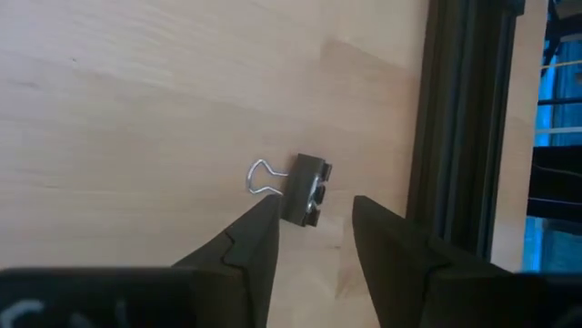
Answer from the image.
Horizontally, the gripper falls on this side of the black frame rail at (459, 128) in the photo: left
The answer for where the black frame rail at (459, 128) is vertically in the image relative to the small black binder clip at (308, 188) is up.
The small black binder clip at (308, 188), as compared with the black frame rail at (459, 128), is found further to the left in the image.
